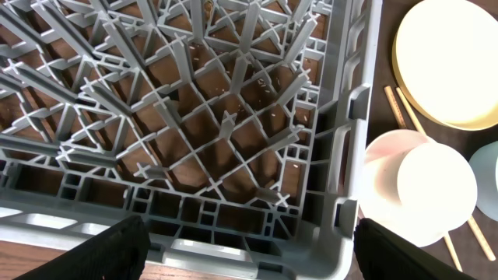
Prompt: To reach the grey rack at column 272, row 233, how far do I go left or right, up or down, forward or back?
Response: 0.9 inches to the right, 5.2 inches down, 4.9 inches forward.

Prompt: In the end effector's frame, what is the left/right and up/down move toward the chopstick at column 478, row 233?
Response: 11.1 inches to the right, 6.7 inches down.

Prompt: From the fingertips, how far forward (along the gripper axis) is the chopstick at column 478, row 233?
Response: Approx. 6.3 inches.

